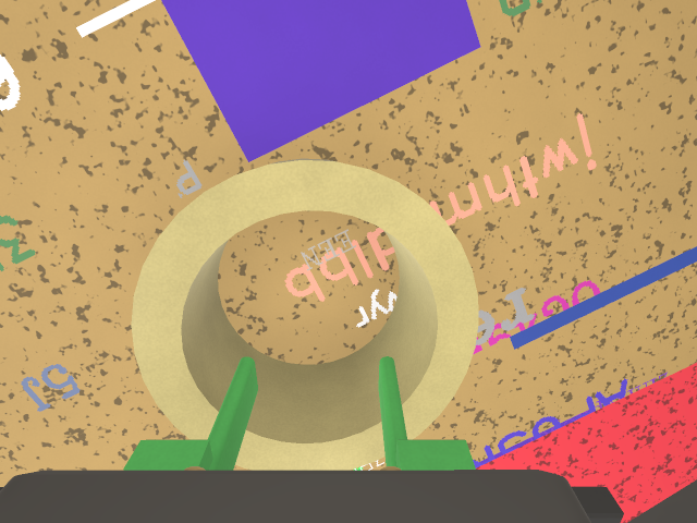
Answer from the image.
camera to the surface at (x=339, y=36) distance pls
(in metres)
0.134
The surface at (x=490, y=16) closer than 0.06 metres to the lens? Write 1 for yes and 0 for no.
0
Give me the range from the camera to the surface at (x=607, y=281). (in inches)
6.9
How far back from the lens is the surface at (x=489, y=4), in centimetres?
13.7
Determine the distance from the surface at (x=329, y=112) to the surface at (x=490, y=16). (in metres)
0.069
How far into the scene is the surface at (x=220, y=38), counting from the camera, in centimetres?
13.0
